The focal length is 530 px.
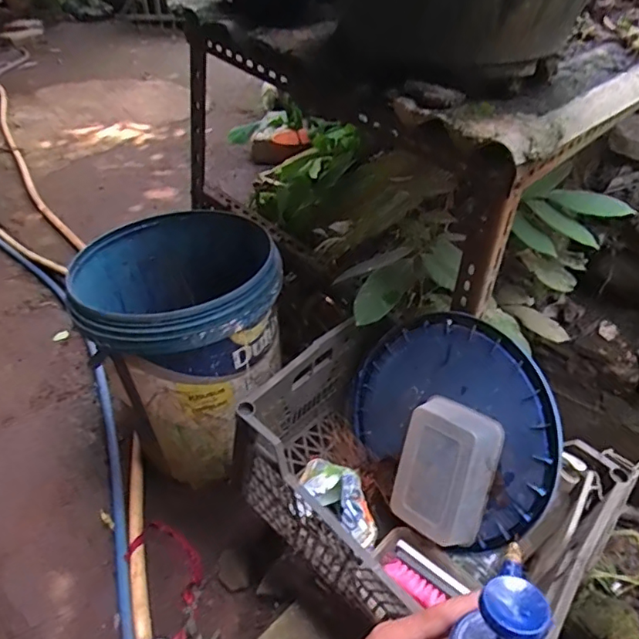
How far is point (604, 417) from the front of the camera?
92.49 inches

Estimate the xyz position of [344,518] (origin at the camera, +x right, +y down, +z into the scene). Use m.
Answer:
(0.033, 0.263, 0.698)

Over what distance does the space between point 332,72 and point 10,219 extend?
3.660 ft

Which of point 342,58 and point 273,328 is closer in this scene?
point 273,328

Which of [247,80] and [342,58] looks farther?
[247,80]

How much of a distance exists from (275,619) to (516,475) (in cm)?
37.3

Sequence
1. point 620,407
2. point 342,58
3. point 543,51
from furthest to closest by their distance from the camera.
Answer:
point 620,407, point 342,58, point 543,51

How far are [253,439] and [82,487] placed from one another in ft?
1.58

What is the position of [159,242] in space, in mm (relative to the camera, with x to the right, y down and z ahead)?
(-267, -128, 885)

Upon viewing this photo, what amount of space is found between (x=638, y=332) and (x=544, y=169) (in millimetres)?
1935

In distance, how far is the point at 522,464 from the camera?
0.62 meters

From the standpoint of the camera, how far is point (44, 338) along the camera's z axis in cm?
126.1

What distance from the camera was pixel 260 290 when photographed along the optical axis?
745 mm

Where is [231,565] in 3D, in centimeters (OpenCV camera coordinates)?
(-13.6, 38.2, 82.5)

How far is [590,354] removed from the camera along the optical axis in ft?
7.65

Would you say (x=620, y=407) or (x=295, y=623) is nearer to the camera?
(x=295, y=623)

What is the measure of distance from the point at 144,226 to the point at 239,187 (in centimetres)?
117.0

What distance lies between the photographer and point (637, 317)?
2212 millimetres

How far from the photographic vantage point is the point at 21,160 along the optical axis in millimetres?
2143

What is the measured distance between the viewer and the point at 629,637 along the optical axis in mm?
687

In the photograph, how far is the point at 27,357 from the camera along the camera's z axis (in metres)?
1.21

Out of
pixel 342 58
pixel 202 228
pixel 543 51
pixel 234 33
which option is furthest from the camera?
pixel 342 58

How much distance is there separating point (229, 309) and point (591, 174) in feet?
6.60
